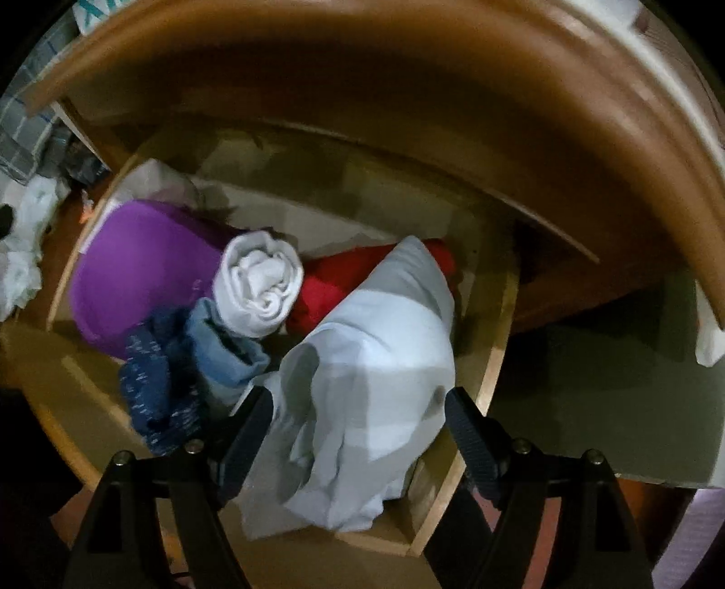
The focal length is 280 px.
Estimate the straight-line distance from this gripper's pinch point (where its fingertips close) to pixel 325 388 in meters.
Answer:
0.023

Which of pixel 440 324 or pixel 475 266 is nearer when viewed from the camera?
pixel 440 324

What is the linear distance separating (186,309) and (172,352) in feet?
0.120

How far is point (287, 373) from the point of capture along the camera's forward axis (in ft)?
0.400

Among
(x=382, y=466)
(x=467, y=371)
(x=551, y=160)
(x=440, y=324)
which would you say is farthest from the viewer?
(x=467, y=371)

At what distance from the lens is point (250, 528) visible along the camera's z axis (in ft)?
0.332

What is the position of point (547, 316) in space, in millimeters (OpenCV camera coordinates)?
(133, 2, 163)

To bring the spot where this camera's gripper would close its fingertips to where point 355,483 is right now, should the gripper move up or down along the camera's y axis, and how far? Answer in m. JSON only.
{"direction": "down", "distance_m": 0.043}

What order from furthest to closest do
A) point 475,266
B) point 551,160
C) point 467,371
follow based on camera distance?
point 475,266 > point 467,371 > point 551,160

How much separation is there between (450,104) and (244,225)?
224 millimetres

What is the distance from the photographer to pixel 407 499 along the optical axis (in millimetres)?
169

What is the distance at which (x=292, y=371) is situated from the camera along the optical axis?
12.2 cm

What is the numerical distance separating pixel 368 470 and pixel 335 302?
9.6 centimetres

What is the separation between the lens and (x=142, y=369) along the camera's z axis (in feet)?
0.382

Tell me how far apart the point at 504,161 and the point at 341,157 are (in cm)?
21.5

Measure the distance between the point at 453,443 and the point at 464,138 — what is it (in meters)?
0.162

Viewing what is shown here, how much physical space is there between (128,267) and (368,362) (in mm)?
174

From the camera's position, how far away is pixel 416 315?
0.139 metres

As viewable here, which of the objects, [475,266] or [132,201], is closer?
[132,201]

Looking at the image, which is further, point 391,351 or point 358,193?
point 358,193

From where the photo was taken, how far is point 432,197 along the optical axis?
0.841 feet

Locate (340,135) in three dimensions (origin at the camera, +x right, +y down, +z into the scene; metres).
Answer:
(-0.007, -0.074, 0.100)

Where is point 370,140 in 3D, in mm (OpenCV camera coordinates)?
(5, -70, 98)

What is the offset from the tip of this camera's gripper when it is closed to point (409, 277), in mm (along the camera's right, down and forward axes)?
(28, -57, 24)

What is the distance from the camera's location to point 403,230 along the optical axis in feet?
0.818

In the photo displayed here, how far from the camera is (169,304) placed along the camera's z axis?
167 mm

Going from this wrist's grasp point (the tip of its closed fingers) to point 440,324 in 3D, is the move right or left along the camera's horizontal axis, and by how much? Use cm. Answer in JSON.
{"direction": "right", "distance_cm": 4.4}
